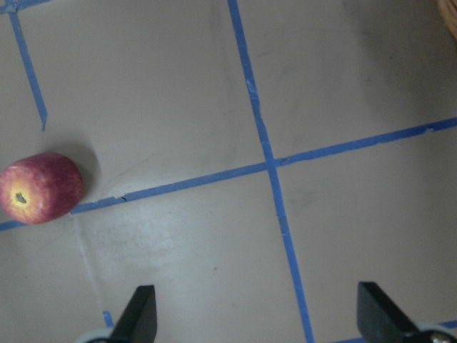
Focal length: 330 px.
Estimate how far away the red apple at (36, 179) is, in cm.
34.5
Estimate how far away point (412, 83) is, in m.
0.36
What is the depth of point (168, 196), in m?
0.39
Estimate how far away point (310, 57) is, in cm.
35.7
